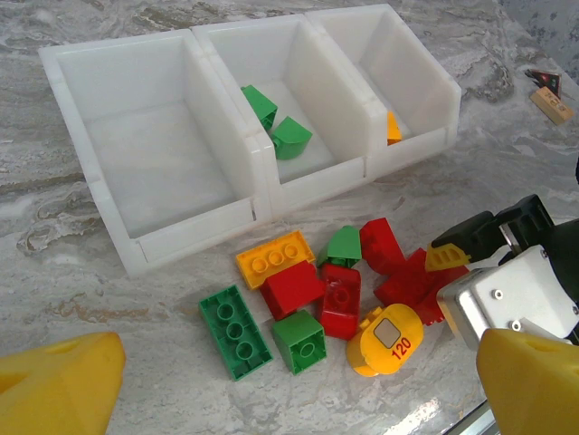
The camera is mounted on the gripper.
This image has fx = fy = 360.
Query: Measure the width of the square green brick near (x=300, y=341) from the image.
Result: Around 0.036 m.
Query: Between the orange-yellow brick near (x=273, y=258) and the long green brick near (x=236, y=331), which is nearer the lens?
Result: The long green brick.
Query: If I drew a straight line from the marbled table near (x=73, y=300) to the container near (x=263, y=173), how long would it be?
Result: Around 0.173 m.
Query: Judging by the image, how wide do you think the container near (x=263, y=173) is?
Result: Around 0.182 m.
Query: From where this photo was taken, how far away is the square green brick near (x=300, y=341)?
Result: Around 0.264 m.
